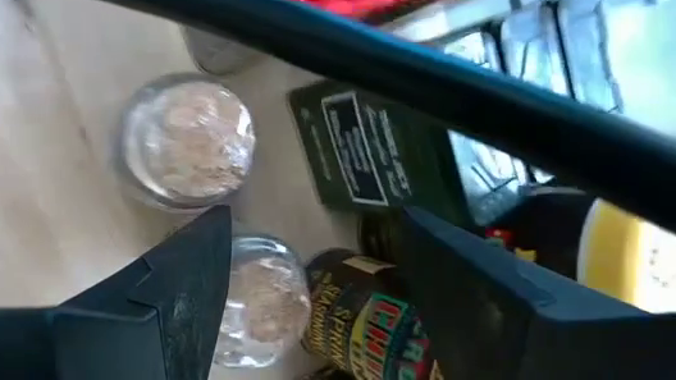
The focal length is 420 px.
Question: Is the gripper currently to the right of the small jar at x=186, y=143, so that it must move left?
(A) No
(B) Yes
Answer: B

Question: I need to know whether the black rod at x=619, y=160 is less than 4.8 inches from the hand's fingertips.
(A) Yes
(B) No
Answer: A

Question: What forward advance puts the fingertips level with the small jar at x=186, y=143?
(A) 2 inches
(B) 4 inches
(C) 7 inches
Answer: A

